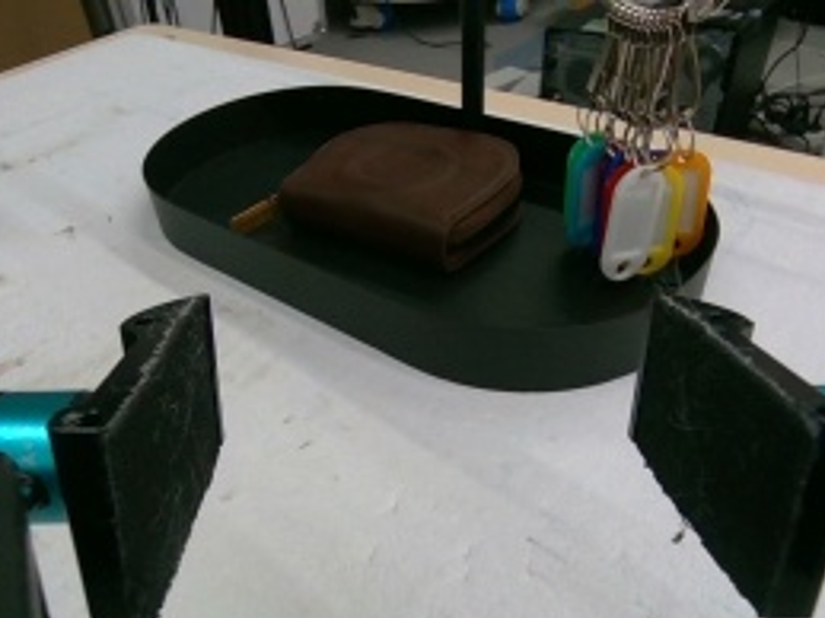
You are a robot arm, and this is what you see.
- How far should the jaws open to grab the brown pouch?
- 107 mm, roughly.
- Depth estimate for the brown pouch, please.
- 318 mm or so.
